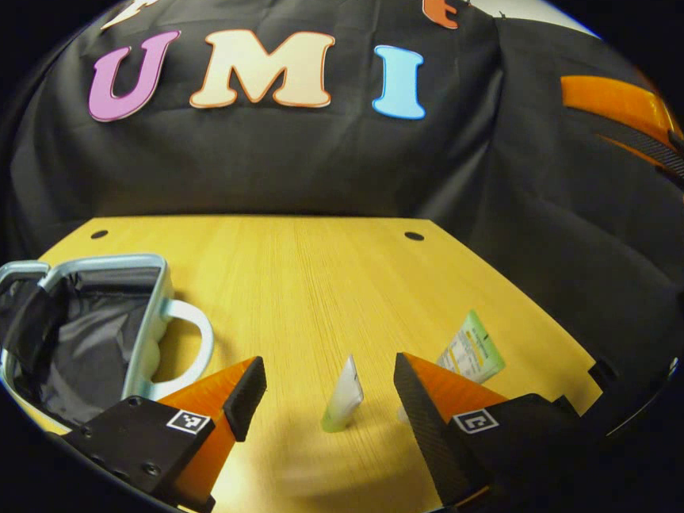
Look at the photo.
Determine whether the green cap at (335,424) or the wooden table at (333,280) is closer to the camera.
green cap

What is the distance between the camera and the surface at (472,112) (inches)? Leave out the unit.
22.6

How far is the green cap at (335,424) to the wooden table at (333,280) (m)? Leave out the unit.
0.262

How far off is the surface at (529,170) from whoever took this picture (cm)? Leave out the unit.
57.0

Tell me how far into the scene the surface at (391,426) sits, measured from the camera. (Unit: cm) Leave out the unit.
18.9

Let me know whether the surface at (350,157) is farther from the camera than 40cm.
Yes

